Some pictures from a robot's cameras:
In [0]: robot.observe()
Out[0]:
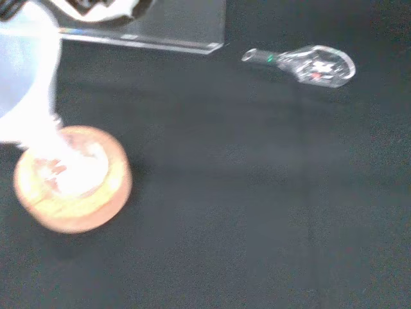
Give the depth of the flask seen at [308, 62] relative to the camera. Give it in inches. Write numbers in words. Fifteen inches.
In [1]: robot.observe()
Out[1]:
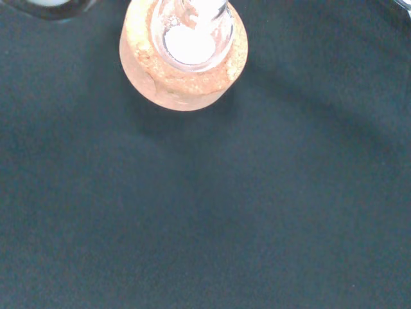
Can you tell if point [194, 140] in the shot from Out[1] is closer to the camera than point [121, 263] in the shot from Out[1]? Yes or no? No.
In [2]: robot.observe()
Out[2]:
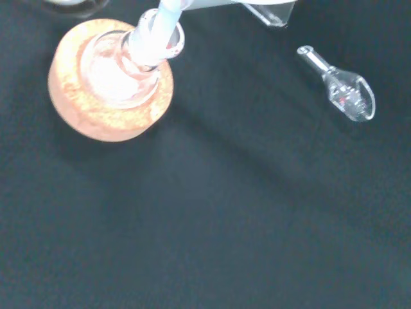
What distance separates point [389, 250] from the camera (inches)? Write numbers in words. Sixteen inches.
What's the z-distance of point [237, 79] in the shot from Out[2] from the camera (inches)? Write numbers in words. Fourteen inches.
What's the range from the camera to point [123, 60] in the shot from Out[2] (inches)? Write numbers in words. Nine inches.
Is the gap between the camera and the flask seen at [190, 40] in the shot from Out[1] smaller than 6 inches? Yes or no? No.
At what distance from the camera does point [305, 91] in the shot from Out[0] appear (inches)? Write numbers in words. Fifteen inches.
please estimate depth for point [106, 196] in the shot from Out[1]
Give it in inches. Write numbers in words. Nine inches.
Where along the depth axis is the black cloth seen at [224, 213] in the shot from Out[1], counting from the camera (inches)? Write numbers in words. Ten inches.
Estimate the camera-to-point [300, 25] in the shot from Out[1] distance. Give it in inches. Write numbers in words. Twelve inches.
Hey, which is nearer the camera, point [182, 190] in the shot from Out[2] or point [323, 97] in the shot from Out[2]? Point [182, 190] in the shot from Out[2].
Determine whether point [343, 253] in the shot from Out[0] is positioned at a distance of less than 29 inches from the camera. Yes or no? Yes.
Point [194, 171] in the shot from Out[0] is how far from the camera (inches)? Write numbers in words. Thirteen inches.
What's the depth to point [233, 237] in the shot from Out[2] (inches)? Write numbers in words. Twelve inches.
